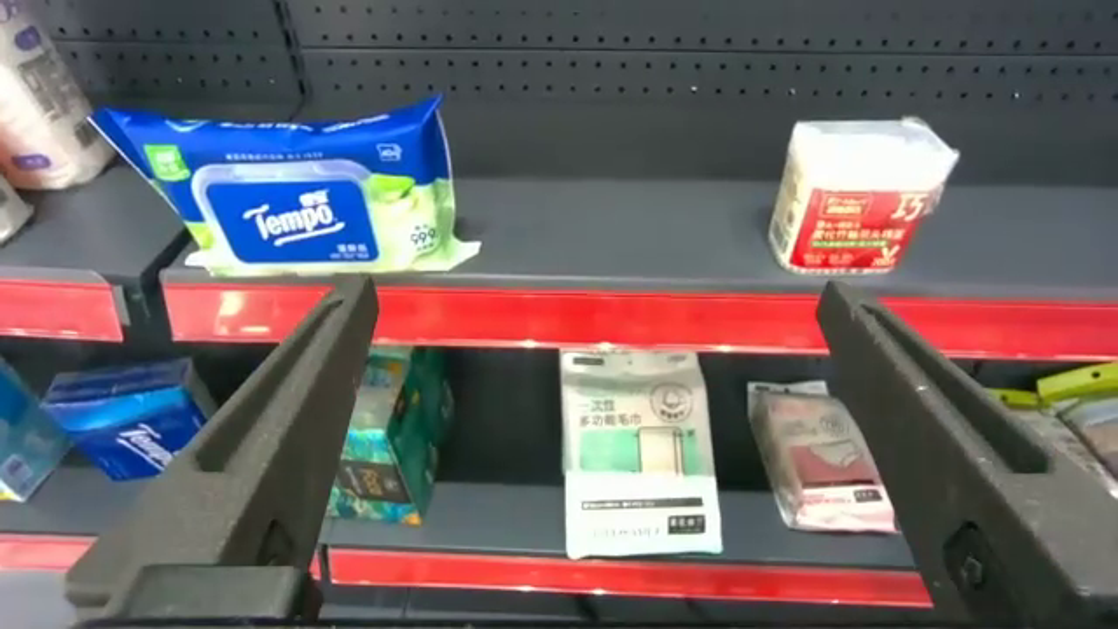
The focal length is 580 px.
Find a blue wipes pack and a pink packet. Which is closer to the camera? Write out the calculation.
Blue wipes pack: at (296, 193), depth ~ 33.5 cm
Pink packet: at (821, 455), depth ~ 71.5 cm
Comparison: 33.5 < 71.5
Answer: blue wipes pack
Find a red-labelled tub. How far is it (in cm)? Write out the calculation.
Location: (860, 193)
Opposite edges: (863, 121), (863, 273)
Size in pixels = 273 - 121 = 152 px
True size ~ 9.7 cm
Distance from the camera = focal length * true size / size in pixels = 580 * 9.7 / 152 = 37.0 cm
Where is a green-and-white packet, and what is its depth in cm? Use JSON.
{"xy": [638, 448], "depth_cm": 65.7}
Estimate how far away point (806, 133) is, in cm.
36.7
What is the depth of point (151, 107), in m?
0.58
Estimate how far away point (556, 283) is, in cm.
37.6
